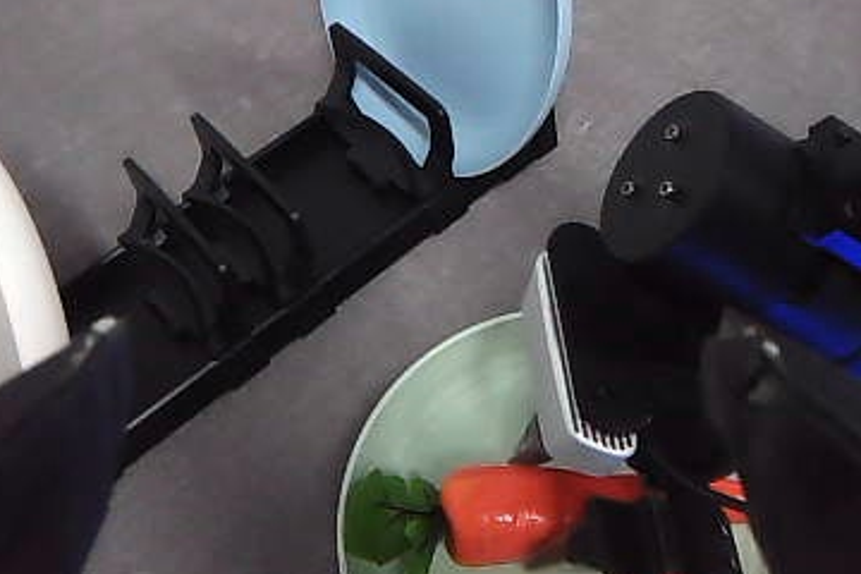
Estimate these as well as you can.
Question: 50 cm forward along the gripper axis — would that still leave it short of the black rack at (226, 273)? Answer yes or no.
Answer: No

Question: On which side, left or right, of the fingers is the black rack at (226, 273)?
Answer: To line up with the black rack at (226, 273), the gripper must shift left.

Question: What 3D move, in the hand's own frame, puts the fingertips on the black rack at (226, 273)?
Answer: The hand-frame displacement from the fingertips to the black rack at (226, 273) is 9.8 cm left, 18.4 cm down and 36.9 cm forward.

